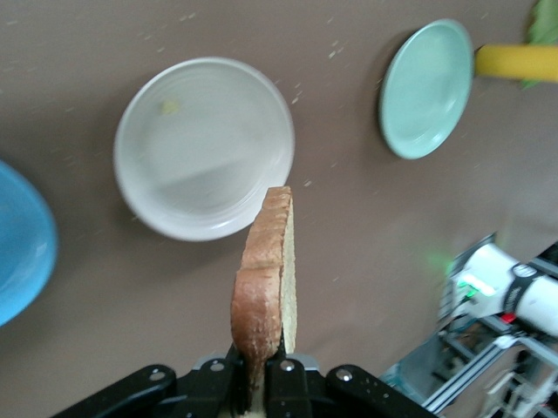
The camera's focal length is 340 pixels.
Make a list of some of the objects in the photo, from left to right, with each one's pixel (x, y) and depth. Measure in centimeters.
1. blue plate: [28, 233]; 30.5 cm
2. white plate: [200, 148]; 36.8 cm
3. mint green plate: [426, 87]; 52.2 cm
4. yellow cylinder: [531, 62]; 48.4 cm

